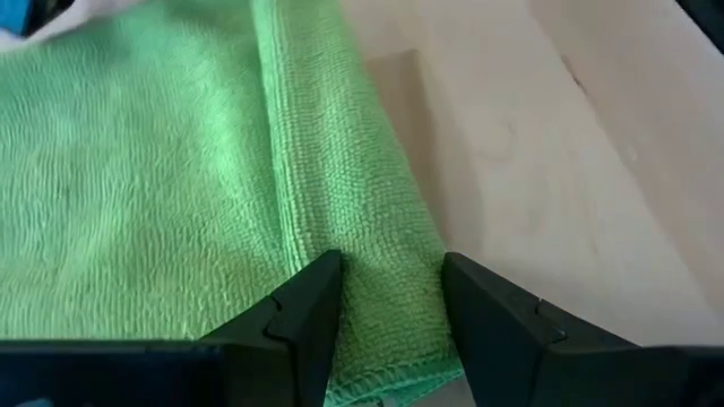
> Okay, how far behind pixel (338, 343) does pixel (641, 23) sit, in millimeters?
54 mm
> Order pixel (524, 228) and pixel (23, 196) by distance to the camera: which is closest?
pixel (524, 228)
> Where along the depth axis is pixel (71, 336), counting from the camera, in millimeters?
121 mm
